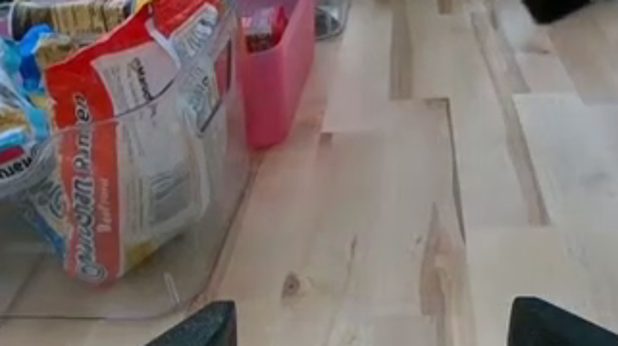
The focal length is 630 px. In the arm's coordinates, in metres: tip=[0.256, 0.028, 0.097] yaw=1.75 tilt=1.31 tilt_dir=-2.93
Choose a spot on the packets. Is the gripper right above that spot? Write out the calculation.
Packets: pixel (129, 133)
Going straight down, the gripper lands: below the image
Offset right in the image ≈ -0.091 m
Offset up in the image ≈ 0.150 m
Image right, in the arm's axes = (cos(yaw), sin(yaw)) = (cos(1.75), sin(1.75)) = (-0.178, 0.984)
Image up, in the arm's axes = (-sin(yaw), cos(yaw)) = (-0.984, -0.178)
Move = offset right * image right + offset up * image up = -0.091 * (-0.178, 0.984) + 0.150 * (-0.984, -0.178) = (-0.131, -0.116) m
New position = tip + move = (0.256, 0.028) + (-0.131, -0.116) = (0.125, -0.088) m
Distance to move = sqrt((-0.131)^2 + (-0.116)^2) = 0.175 m
Lined up (within 0.02 m)? 0.175 >= 0.02, so no
